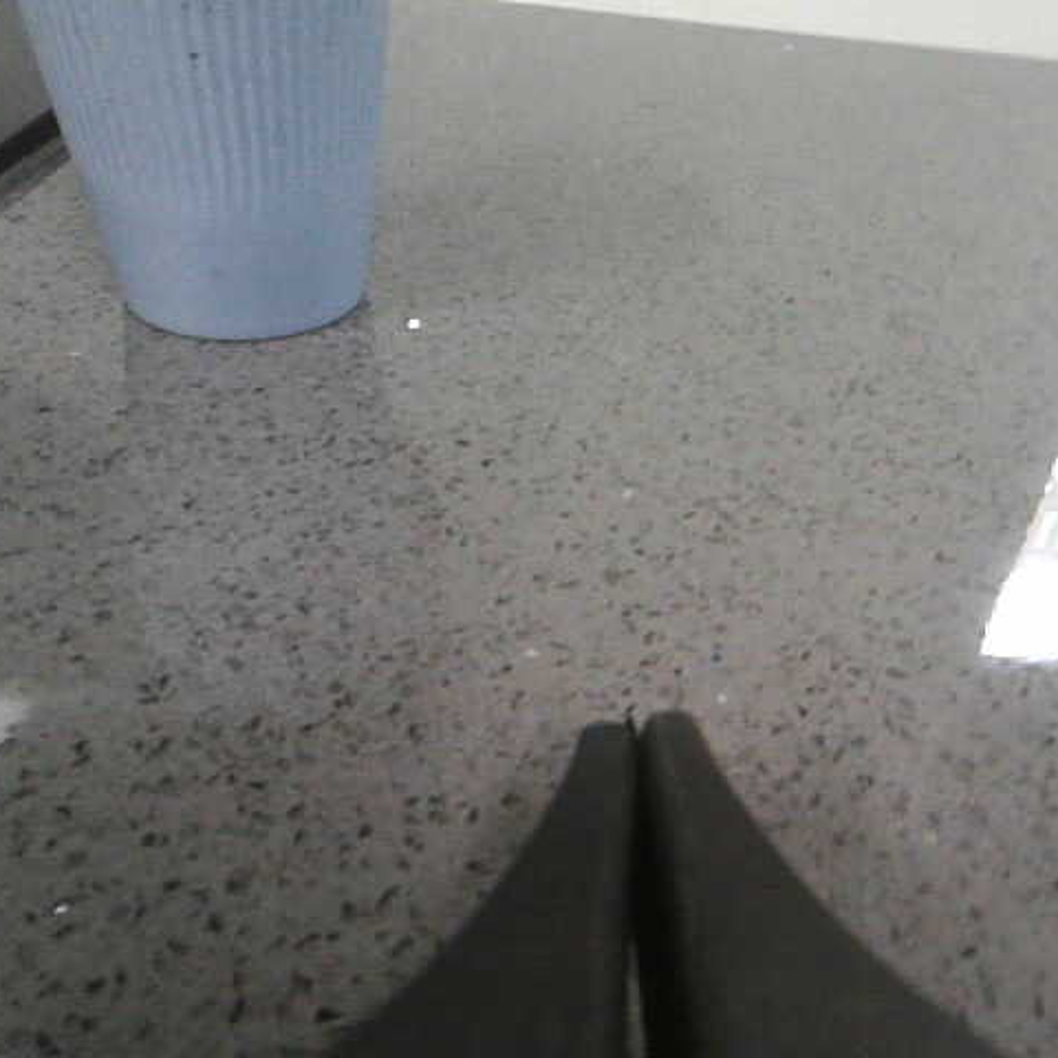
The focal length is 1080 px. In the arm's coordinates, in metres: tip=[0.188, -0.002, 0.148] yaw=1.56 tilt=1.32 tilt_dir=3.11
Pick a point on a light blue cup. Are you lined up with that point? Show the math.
Light blue cup: at (221, 120)
Spot straight below the gripper: (635, 974)
Error right in the image ≈ -0.083 m
Error up in the image ≈ 0.140 m
Image right, in the arm's axes = (cos(yaw), sin(yaw)) = (cos(1.56), sin(1.56)) = (0.011, 1.000)
Image up, in the arm's axes = (-sin(yaw), cos(yaw)) = (-1.000, 0.011)
Move = error right * image right + error up * image up = -0.083 * (0.011, 1.000) + 0.140 * (-1.000, 0.011) = (-0.141, -0.081) m
Target = tip + move = (0.188, -0.002) + (-0.141, -0.081) = (0.047, -0.083) m
Length of the move = sqrt((-0.141)^2 + (-0.081)^2) = 0.163 m
Lined up (within 0.02 m)? 0.163 >= 0.02, so no
